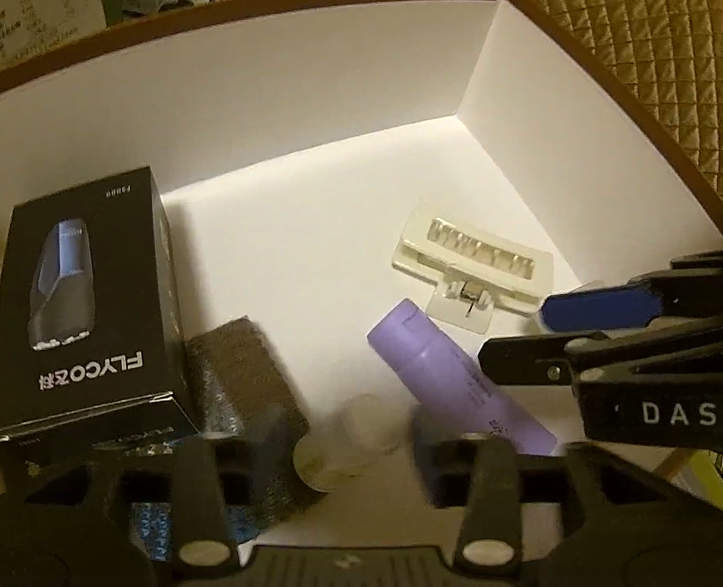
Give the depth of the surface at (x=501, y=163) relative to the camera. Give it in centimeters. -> 31.7 cm
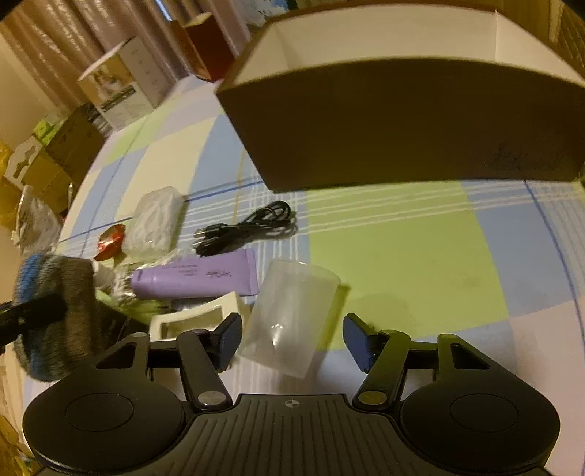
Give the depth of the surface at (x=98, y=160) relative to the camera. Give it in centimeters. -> 49.4 cm
